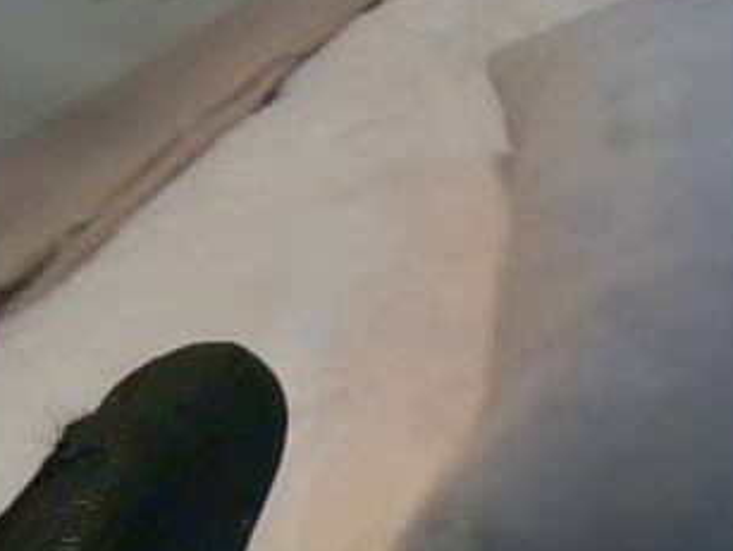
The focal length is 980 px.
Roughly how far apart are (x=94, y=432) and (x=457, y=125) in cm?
66.0

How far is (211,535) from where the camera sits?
0.086 m

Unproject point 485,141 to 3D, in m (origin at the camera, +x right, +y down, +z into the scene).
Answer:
(0.085, -0.094, 0.694)

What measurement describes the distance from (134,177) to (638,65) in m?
0.422

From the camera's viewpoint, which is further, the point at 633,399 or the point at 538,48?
the point at 538,48

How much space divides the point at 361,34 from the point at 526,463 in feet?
2.340

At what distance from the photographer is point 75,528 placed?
7.0cm

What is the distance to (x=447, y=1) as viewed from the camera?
3.193ft

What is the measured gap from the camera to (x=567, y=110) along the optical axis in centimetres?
42.8

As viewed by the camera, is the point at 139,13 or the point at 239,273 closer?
the point at 239,273

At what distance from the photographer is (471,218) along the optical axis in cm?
60.3

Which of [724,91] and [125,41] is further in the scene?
[125,41]

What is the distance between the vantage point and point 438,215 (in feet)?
2.016

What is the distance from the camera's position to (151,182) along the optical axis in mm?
731

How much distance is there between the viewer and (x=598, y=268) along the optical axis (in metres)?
0.313

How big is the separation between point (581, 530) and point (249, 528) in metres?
0.187

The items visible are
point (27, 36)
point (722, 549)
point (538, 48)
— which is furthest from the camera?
point (27, 36)

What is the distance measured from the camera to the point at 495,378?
0.325 metres

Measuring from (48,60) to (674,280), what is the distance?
52.2 centimetres

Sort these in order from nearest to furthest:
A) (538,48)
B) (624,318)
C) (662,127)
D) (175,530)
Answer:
(175,530) → (624,318) → (662,127) → (538,48)

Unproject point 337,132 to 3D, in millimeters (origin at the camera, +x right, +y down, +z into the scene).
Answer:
(-20, -107, 752)

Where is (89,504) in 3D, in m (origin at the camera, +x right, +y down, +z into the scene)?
(-0.020, 0.016, 0.073)

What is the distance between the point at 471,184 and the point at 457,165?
32 millimetres
